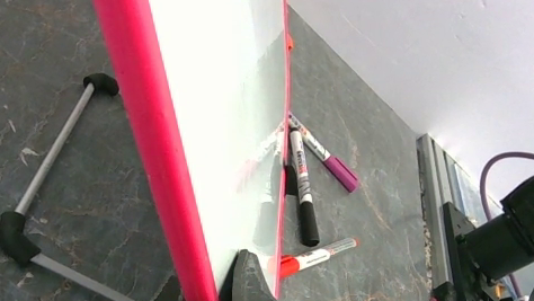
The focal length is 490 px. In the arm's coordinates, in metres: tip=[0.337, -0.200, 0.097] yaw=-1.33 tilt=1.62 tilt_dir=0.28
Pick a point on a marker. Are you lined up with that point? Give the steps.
Marker: at (304, 200)
Going straight down, the gripper lands at: (215, 262)
Error right in the image: about 0.154 m
Error up in the image: about 0.189 m
Image right, in the arm's axes = (cos(yaw), sin(yaw)) = (cos(-1.33), sin(-1.33)) = (0.238, -0.971)
Image up, in the arm's axes = (-sin(yaw), cos(yaw)) = (0.971, 0.238)
Move = error right * image right + error up * image up = 0.154 * (0.238, -0.971) + 0.189 * (0.971, 0.238) = (0.220, -0.105) m
Goal = tip + move = (0.337, -0.200) + (0.220, -0.105) = (0.557, -0.305) m
Length of the move = sqrt(0.220^2 + (-0.105)^2) = 0.244 m
Lined up (within 0.02 m)? 0.244 >= 0.02, so no
